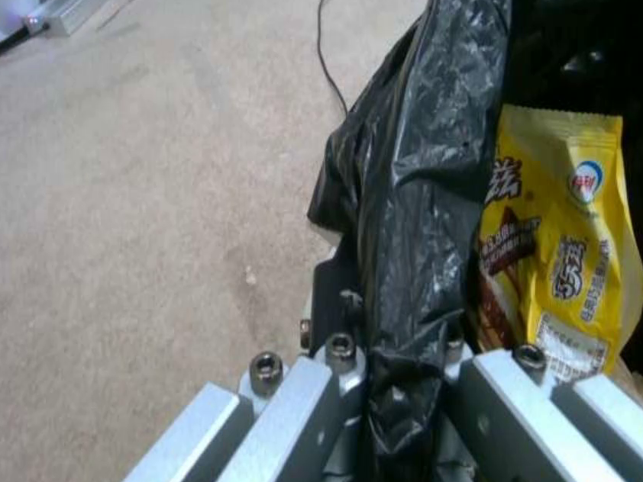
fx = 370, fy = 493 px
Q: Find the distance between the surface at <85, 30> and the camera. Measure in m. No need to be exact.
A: I'd say 1.11 m.
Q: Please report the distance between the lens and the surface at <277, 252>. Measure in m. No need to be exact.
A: Roughly 0.59 m from the viewpoint.
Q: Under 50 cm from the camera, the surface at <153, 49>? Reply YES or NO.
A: NO
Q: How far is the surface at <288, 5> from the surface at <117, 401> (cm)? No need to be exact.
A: I get 95 cm.
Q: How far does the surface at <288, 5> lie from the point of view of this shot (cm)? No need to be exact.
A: Somewhere near 112 cm.
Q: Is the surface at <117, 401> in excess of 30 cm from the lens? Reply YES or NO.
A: YES
